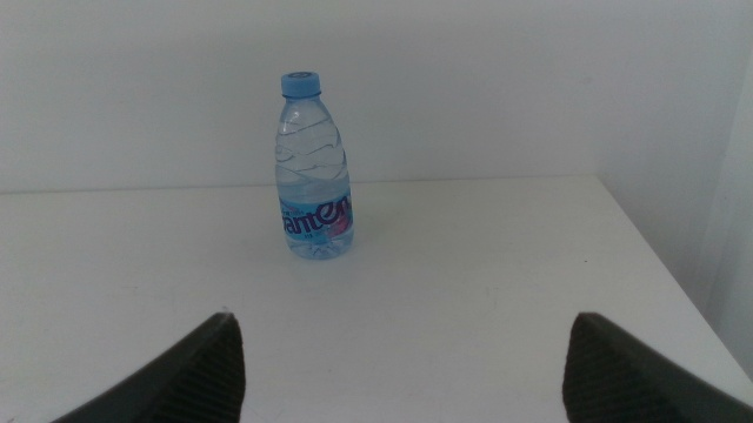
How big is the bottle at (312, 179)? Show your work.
Real span: about 16.8 cm
Endpoints: (295, 73), (325, 259)
Span in pixels = sqrt((325 - 295)^2 + (259 - 73)^2) = 188 px
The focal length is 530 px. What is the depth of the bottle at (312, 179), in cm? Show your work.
Distance = focal length * real span / span in pixels = 530 * 16.8 / 188 = 47.4 cm
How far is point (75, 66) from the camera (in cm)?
61.7
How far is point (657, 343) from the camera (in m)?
0.375
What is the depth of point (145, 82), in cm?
62.4
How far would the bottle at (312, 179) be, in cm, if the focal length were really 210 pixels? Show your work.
Distance = focal length * real span / span in pixels = 210 * 16.8 / 188 = 18.8 cm
